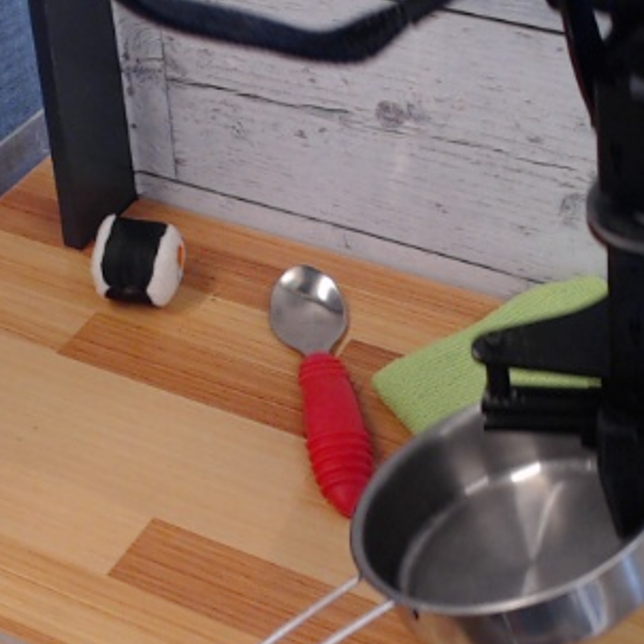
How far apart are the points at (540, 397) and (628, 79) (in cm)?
10.0
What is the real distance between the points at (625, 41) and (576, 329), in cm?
7.7
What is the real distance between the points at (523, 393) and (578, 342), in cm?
2.4
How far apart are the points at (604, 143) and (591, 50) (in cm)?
2.1
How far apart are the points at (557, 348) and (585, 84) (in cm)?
7.4
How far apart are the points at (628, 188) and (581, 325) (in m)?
0.06
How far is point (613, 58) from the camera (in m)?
0.28
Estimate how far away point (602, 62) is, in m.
0.29
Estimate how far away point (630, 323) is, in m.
0.32
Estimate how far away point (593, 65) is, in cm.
29.1
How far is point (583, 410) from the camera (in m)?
0.35
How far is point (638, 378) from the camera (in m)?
0.33
